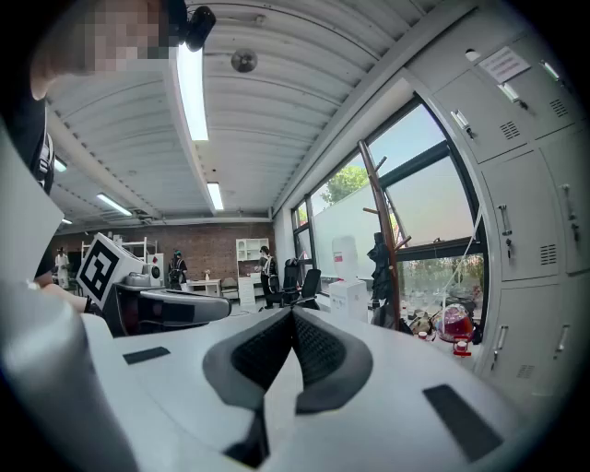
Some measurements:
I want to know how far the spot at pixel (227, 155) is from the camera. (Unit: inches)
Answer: approx. 75.8 in
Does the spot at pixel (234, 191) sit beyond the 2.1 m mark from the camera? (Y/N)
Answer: Y
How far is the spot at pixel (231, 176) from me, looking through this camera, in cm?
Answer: approx. 250.2 cm
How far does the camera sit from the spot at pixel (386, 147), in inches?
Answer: approx. 51.3 in
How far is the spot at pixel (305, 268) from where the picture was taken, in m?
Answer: approx. 3.393 m
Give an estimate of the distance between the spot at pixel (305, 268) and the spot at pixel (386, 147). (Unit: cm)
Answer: approx. 290.3 cm
